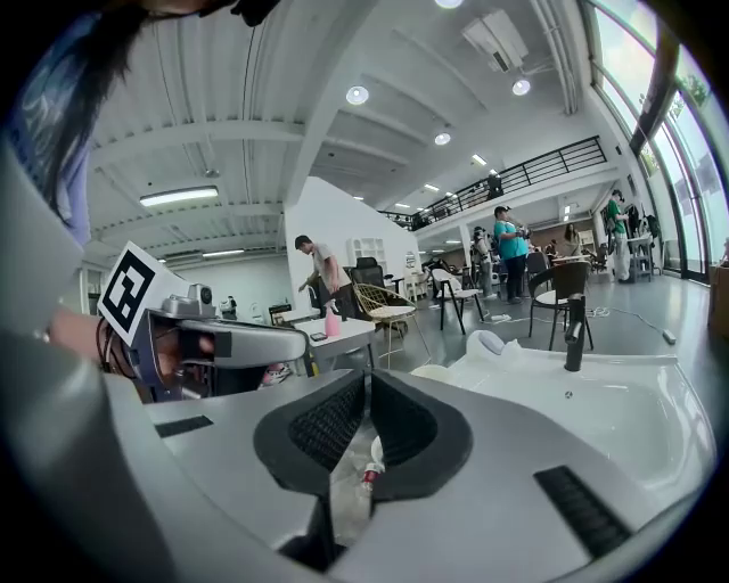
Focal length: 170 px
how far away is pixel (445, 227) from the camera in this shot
Approximately 6.29 m.
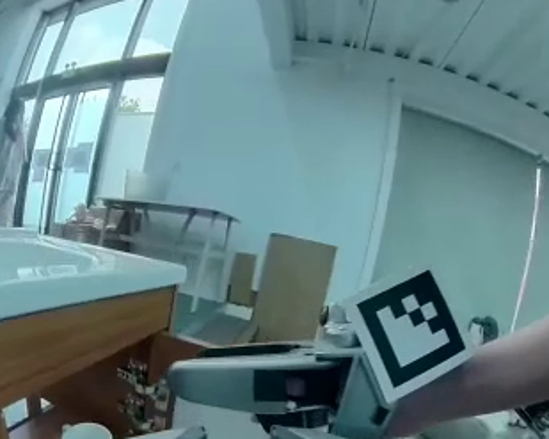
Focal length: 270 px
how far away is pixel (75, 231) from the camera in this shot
Approximately 1.89 m.
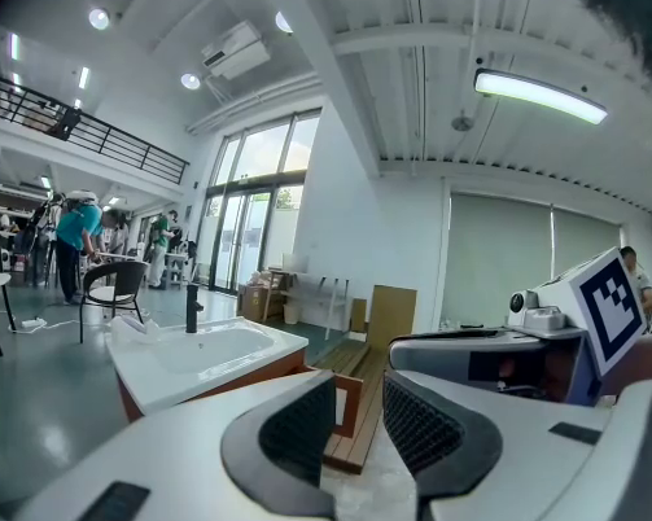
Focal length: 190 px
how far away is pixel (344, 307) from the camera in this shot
Approximately 2.67 m.
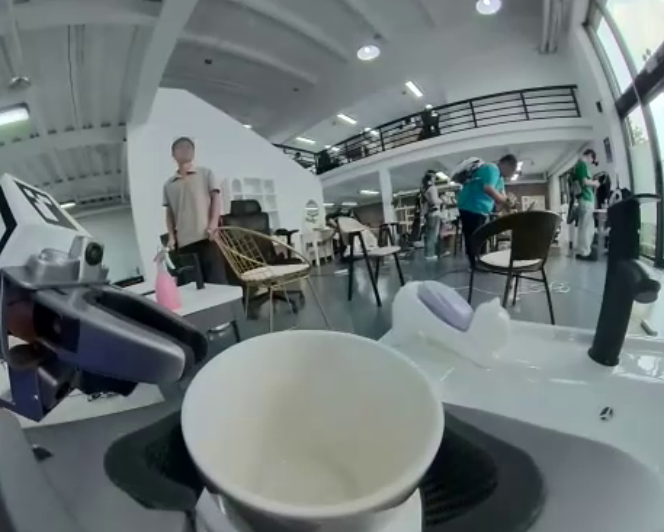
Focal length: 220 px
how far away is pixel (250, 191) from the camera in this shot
Approximately 3.81 m.
